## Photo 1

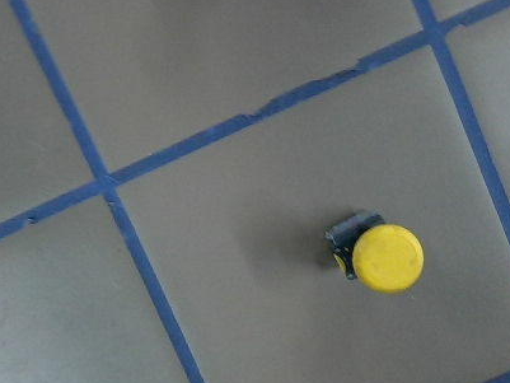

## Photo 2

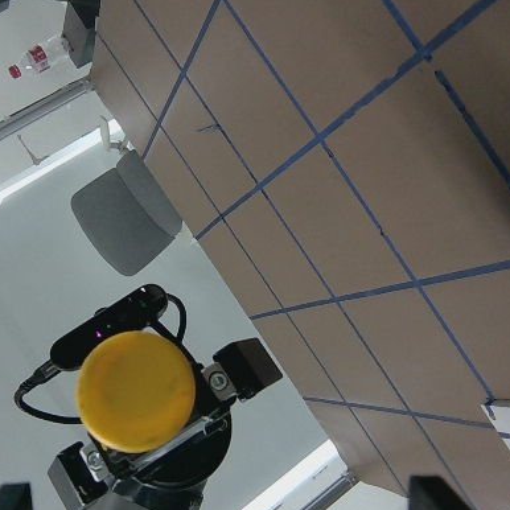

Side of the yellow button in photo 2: left.
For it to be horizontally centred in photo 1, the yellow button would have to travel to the left.
